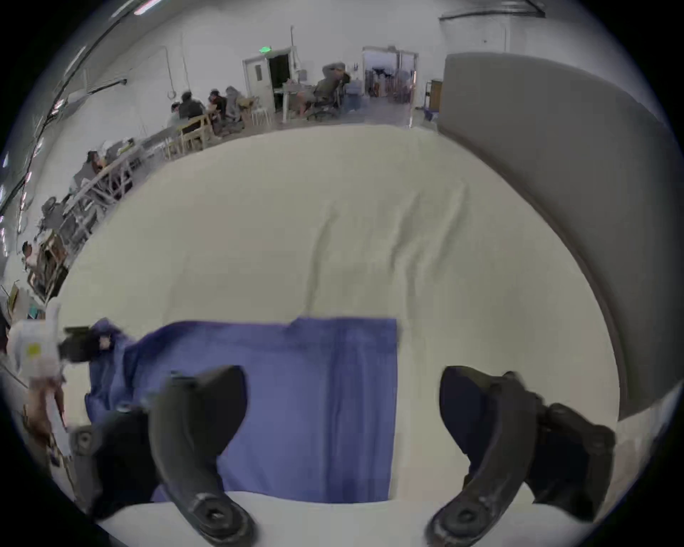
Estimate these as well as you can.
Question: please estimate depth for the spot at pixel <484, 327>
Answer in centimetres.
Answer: Depth: 21.9 cm.

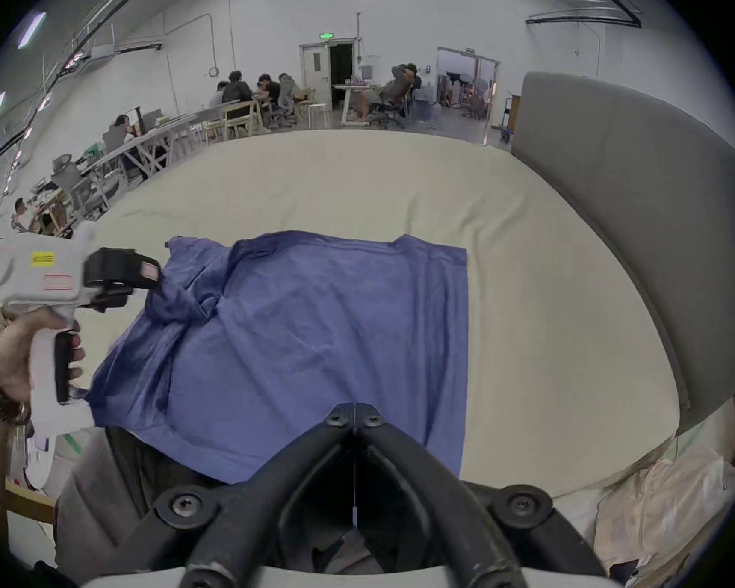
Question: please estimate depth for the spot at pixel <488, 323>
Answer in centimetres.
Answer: Depth: 30.6 cm.

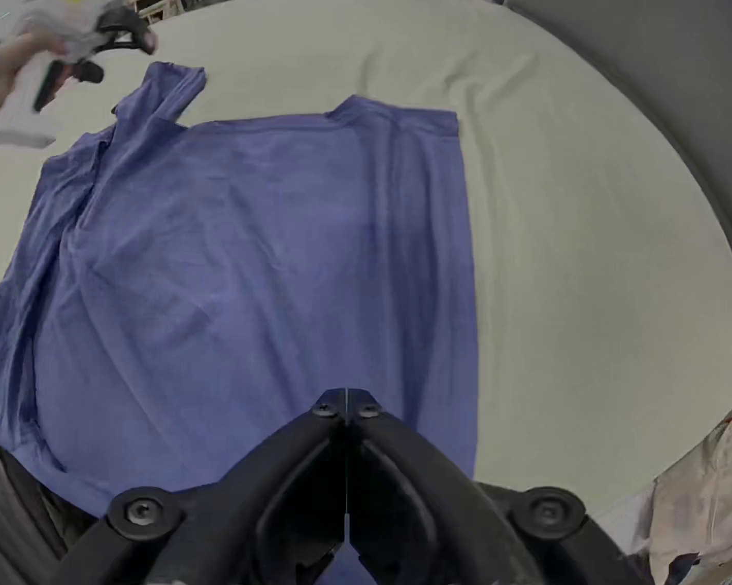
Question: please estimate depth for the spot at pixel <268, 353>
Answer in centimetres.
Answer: Depth: 16.2 cm.

